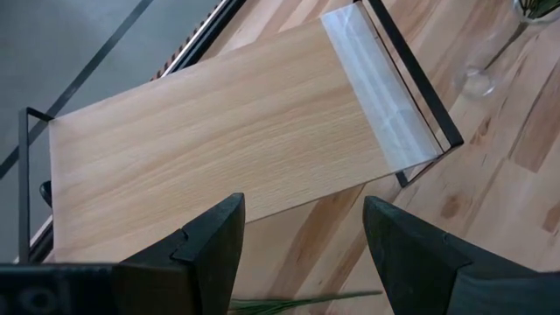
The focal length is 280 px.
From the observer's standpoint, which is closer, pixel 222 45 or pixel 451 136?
pixel 451 136

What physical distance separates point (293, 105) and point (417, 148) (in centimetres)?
12.7

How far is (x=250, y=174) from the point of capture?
281 millimetres

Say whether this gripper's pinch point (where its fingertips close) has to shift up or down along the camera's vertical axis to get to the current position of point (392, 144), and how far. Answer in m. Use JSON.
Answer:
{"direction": "up", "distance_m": 0.033}

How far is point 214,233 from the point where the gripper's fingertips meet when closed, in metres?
0.046

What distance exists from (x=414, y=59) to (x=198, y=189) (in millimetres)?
238

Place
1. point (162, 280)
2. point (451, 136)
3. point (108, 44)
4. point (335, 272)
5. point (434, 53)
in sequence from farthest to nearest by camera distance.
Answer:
point (108, 44) > point (434, 53) > point (335, 272) > point (451, 136) > point (162, 280)

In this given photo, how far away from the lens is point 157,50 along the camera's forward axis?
1609 mm

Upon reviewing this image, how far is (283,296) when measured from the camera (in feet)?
1.264

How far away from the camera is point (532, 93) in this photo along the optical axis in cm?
40.3

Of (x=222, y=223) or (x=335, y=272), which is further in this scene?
(x=335, y=272)

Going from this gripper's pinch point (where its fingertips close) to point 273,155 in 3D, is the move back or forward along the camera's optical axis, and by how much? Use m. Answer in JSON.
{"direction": "forward", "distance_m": 0.174}

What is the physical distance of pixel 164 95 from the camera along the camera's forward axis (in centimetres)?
32.4

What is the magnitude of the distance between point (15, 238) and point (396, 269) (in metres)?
1.934

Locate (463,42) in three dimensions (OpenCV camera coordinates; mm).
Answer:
(286, -185, 442)

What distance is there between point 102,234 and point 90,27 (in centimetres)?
196.4

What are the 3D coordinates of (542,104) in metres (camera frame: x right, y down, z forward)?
(0.369, -0.078, 0.397)

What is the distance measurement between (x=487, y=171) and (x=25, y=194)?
55.5cm

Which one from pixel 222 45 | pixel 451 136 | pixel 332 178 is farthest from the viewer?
pixel 222 45

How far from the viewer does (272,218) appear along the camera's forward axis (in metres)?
0.417

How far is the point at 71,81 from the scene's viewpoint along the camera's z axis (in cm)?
163.1

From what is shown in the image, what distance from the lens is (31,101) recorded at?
5.350 ft

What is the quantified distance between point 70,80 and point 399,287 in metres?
2.063

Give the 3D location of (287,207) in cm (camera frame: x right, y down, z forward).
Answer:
(0.5, 4.5, 26.6)

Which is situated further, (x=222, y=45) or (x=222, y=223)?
(x=222, y=45)

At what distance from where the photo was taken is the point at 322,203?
411 mm

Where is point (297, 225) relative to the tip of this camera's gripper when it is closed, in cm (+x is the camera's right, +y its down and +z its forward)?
(1.3, 7.5, 29.9)
